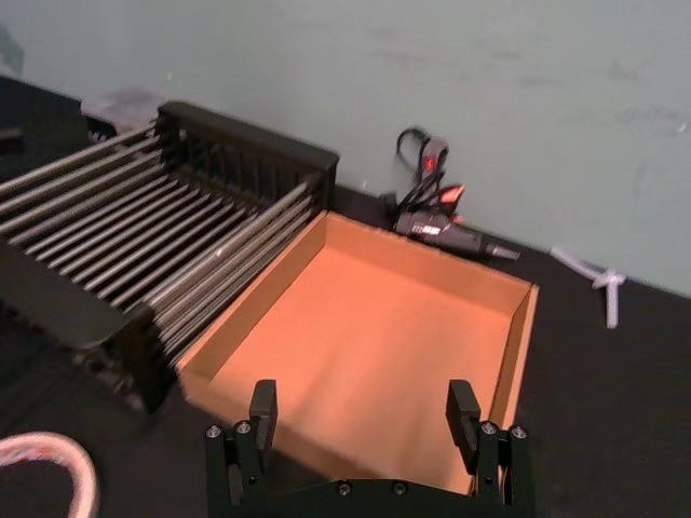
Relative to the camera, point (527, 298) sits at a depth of 0.347 meters.
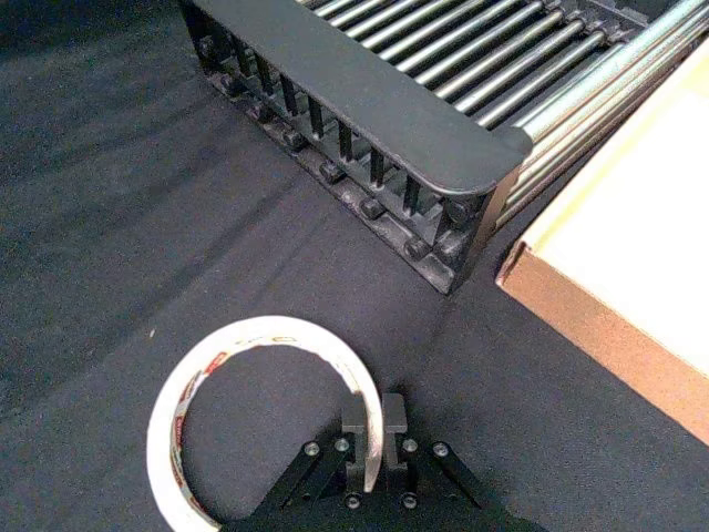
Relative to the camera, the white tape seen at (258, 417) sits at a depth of 0.183 meters.
